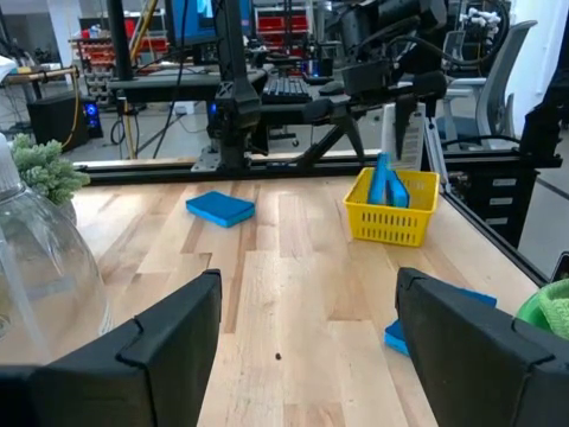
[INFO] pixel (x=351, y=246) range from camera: 51.0 centimetres
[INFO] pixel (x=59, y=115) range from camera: 437.9 centimetres
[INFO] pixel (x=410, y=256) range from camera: 48.0 centimetres
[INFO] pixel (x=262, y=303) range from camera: 40.2 centimetres
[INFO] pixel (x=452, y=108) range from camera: 266.1 centimetres
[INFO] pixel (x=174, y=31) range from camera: 101.0 centimetres
